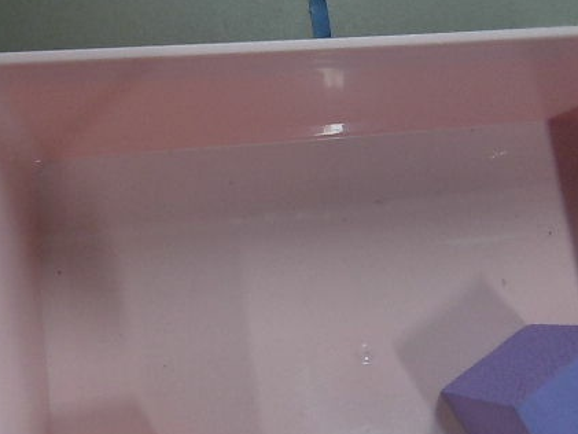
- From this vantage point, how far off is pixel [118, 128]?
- about 10.8 inches
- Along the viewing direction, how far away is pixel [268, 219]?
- about 12.7 inches
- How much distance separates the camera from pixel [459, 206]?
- about 13.8 inches
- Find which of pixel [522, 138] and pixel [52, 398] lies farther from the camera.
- pixel [522, 138]
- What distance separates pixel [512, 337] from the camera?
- about 13.5 inches
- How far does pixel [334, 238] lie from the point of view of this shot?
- about 13.0 inches
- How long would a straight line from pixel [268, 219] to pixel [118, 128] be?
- about 3.5 inches
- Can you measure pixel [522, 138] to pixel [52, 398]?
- about 11.1 inches
